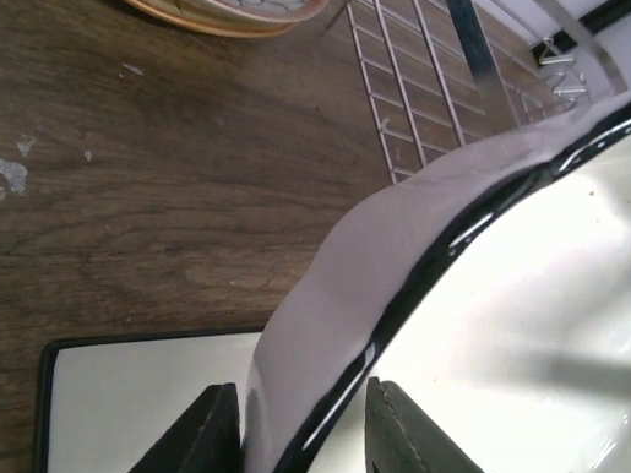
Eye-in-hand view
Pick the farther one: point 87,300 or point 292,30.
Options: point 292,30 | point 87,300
point 292,30
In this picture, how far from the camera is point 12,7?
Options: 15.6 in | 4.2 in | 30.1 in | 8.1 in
8.1 in
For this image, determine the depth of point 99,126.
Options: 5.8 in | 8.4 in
8.4 in
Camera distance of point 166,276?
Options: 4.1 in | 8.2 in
8.2 in
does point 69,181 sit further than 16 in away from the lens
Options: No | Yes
No
